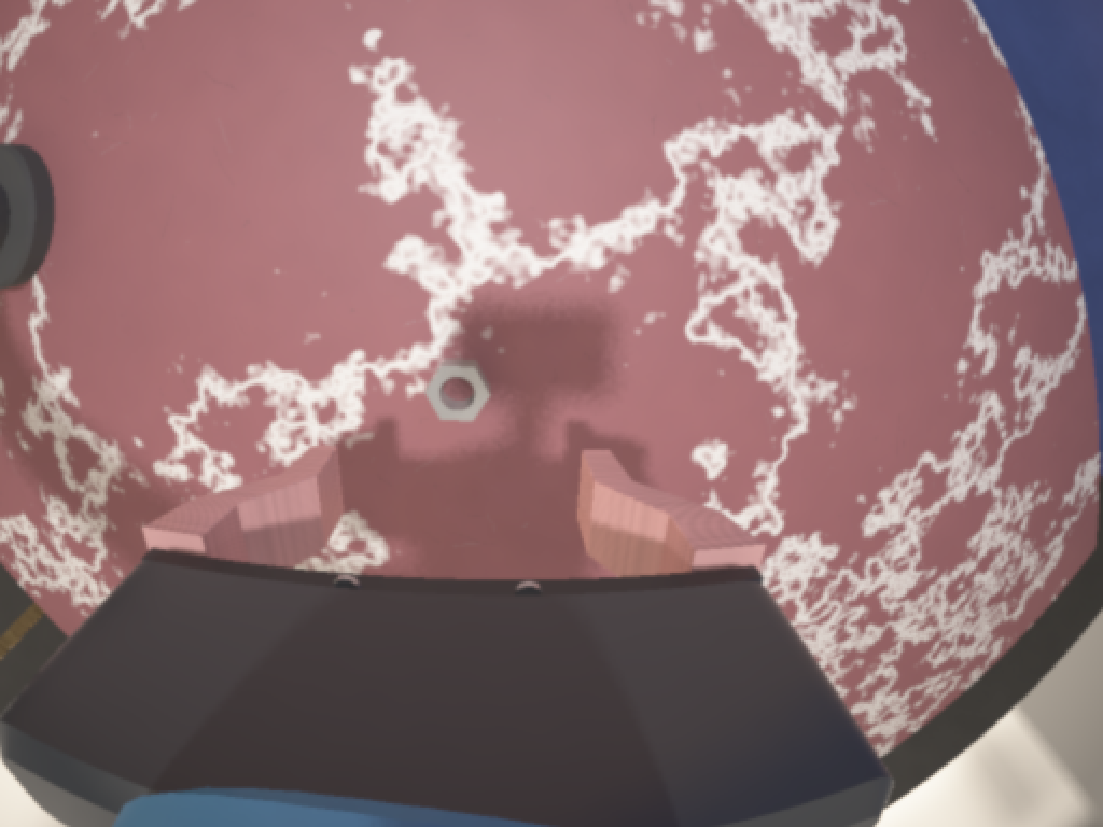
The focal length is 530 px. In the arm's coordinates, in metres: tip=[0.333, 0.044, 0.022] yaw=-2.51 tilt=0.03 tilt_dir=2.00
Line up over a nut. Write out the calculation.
Nut: at (457, 405)
Where the gripper would land: (472, 386)
Error right in the image: about -0.007 m
Error up in the image: about -0.007 m
Image right, in the arm's axes = (cos(yaw), sin(yaw)) = (cos(-2.51), sin(-2.51)) = (-0.807, -0.590)
Image up, in the arm's axes = (-sin(yaw), cos(yaw)) = (0.590, -0.807)
Move = error right * image right + error up * image up = -0.007 * (-0.807, -0.590) + (-0.007) * (0.590, -0.807) = (0.002, 0.010) m
New position = tip + move = (0.333, 0.044) + (0.002, 0.010) = (0.335, 0.054) m
Length of the move = sqrt(0.002^2 + 0.010^2) = 0.010 m
Lined up already (within 0.02 m)? 0.010 < 0.02, so yes
